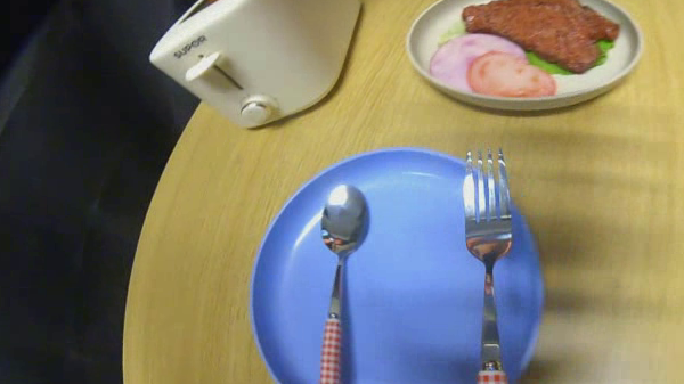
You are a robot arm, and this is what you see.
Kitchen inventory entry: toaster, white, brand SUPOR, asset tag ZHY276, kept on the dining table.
How far away does the surface at [523, 73] sit from the point where this was shot, in cm? Answer in a sentence.
Answer: The surface at [523, 73] sits 27.2 cm from the camera.
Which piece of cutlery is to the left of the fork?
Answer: The spoon
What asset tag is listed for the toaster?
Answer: The toaster's asset tag is ZHY276.
By how much does the camera's distance to the round blue plate located at [416, 307] exceed its distance to the steel fork located at [488, 227], in cm? Answer in a sentence.
Answer: The depth of the round blue plate located at [416, 307] minus the depth of the steel fork located at [488, 227] comes out to 4.6 cm.
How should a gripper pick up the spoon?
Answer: Grasp it by its checkered handle and lift it gently so it doesn't scrape or slide.
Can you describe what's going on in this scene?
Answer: A light wooden table is set with a blue plate that has a spoon and a fork laid across it. Behind it are a white toaster and an oval dish holding what looks like a piece of meat with round slices and some green leaf. The area to the left of the table is dark.
